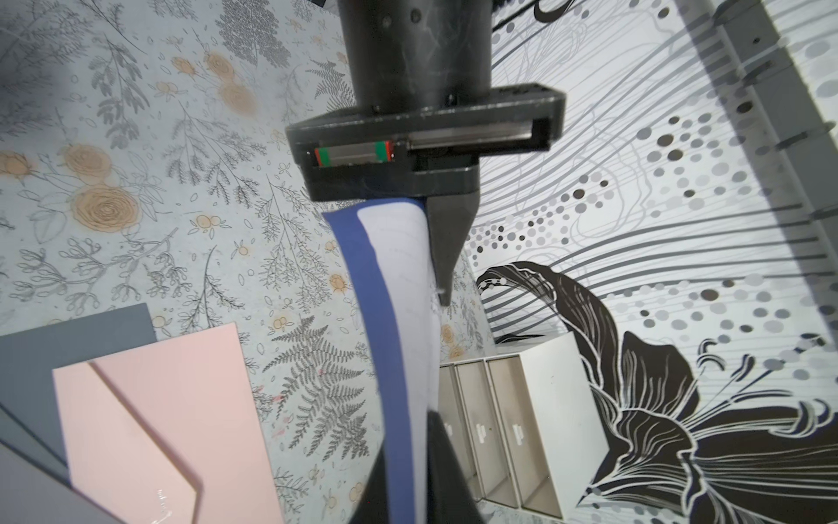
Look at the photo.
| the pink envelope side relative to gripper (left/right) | Left. |
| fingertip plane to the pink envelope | 7 centimetres. |
